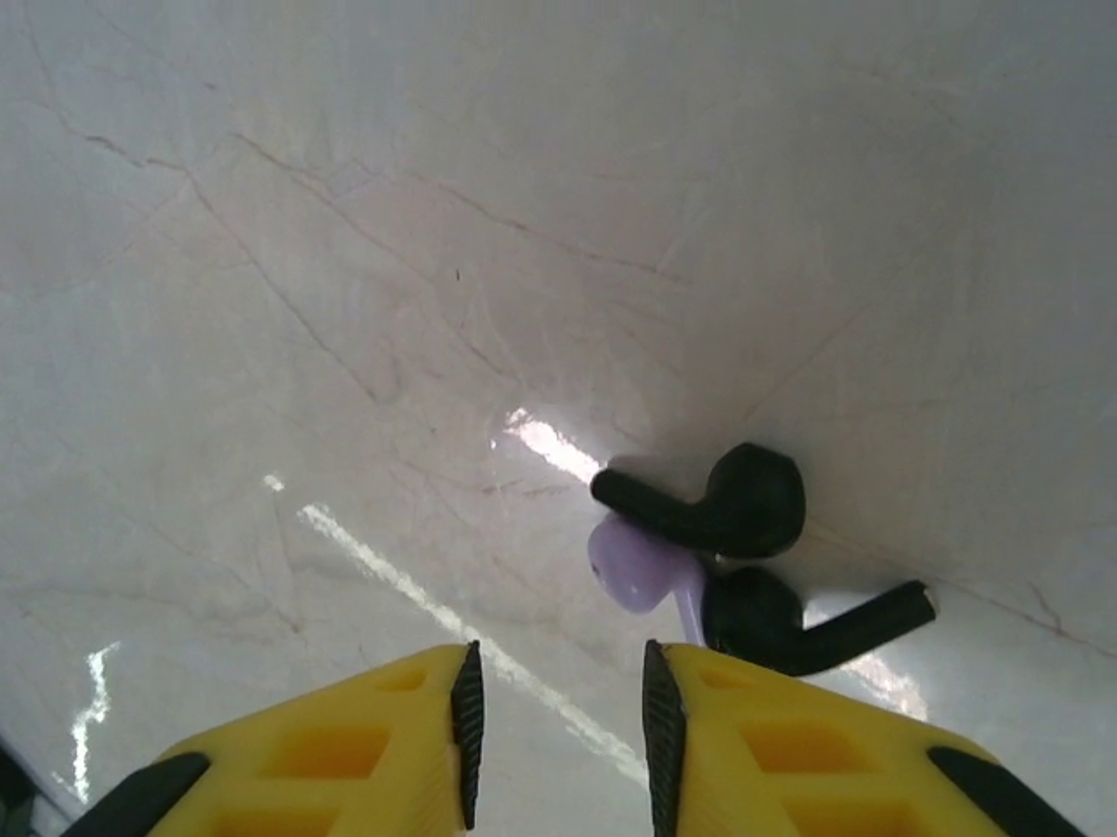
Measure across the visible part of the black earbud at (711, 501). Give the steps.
Physical span ≈ 3.1 cm
Edge pixels: (599, 501), (805, 501)
Span in the image = 805 - 599 = 206 px
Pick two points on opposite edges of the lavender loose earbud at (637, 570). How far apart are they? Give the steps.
Physical span ≈ 2.1 cm
Edge pixels: (587, 545), (702, 603)
Span in the image = √((702 - 587)² + (603 - 545)²) = 129 px
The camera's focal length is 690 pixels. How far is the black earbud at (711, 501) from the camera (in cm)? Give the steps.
Depth = focal length × physical span / span in the image = 690 × 3.1 / 206 = 10.4 cm
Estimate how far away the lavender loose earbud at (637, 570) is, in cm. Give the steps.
Depth = focal length × physical span / span in the image = 690 × 2.1 / 129 = 11.2 cm
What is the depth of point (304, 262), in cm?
12.8
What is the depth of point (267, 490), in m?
0.151
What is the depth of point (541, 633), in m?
0.131
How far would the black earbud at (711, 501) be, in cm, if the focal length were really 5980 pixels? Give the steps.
Depth = focal length × physical span / span in the image = 5980 × 3.1 / 206 = 90.0 cm
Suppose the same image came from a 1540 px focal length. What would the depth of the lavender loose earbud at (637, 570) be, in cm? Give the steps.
Depth = focal length × physical span / span in the image = 1540 × 2.1 / 129 = 25.1 cm
